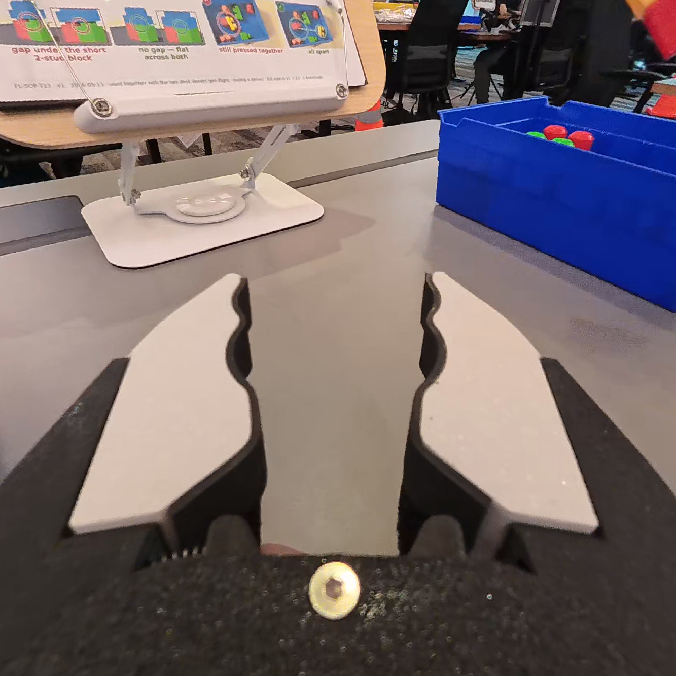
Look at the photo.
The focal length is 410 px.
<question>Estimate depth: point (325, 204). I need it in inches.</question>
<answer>18.6 inches.</answer>
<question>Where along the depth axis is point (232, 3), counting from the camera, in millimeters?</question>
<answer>It's about 296 millimeters away.</answer>
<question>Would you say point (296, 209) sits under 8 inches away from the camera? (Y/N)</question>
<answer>N</answer>
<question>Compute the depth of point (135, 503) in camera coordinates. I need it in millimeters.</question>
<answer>Roughly 65 millimeters.</answer>
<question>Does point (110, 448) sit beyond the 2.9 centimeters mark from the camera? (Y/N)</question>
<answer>Y</answer>
